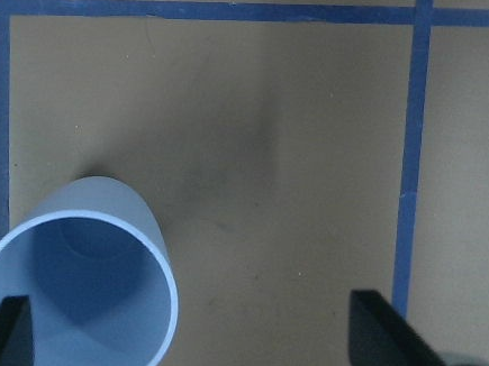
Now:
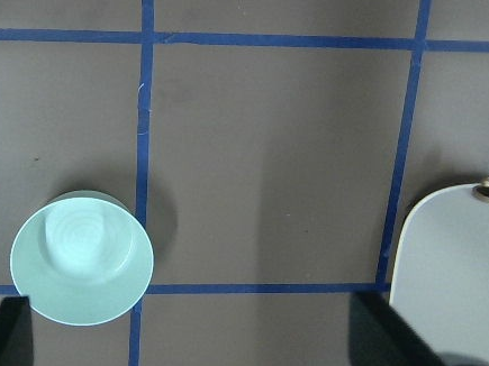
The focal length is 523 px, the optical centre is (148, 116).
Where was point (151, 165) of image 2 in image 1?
out of view
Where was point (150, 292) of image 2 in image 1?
out of view
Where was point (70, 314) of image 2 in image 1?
out of view
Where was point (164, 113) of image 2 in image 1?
out of view
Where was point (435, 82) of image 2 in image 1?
out of view
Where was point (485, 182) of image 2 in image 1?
out of view
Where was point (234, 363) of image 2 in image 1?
out of view
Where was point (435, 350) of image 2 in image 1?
on the gripper
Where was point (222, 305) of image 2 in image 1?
out of view
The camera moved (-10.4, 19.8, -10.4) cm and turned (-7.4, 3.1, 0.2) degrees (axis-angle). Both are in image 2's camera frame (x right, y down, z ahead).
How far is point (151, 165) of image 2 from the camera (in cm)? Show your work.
Match in image 1: out of view, so can't triangulate
Depth ≈ 46.4 cm
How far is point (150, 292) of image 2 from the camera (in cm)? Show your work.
Match in image 1: out of view, so can't triangulate
Depth ≈ 49.5 cm
